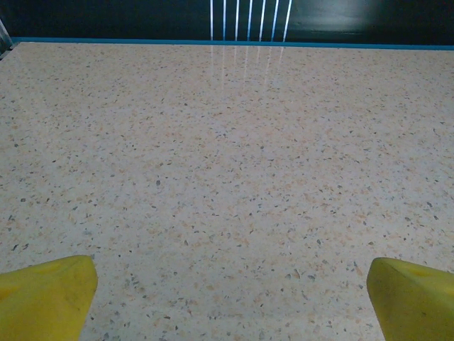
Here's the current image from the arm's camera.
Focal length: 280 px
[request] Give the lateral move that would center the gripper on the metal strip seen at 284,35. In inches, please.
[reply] 3.1 in right or so.
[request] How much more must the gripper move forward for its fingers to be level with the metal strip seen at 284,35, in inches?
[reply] About 15.7 in, forward only.
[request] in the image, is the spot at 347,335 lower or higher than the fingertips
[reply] The spot at 347,335 is lower in the image.
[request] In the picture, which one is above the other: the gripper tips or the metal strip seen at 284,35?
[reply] In the picture, the metal strip seen at 284,35 is above the gripper tips.
